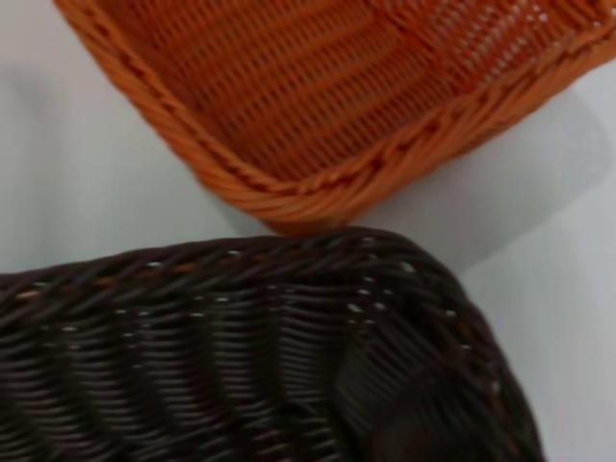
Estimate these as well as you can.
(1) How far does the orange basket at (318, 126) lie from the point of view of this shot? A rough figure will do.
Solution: Around 12 inches.
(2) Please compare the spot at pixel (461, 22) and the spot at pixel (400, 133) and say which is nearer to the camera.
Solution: The spot at pixel (400, 133).
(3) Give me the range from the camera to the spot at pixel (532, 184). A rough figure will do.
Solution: Around 12 inches.
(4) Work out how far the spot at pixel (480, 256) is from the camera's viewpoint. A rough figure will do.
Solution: Around 11 inches.
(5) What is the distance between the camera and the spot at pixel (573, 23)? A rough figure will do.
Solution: Around 10 inches.
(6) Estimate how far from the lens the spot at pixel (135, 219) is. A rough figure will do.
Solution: Around 11 inches.
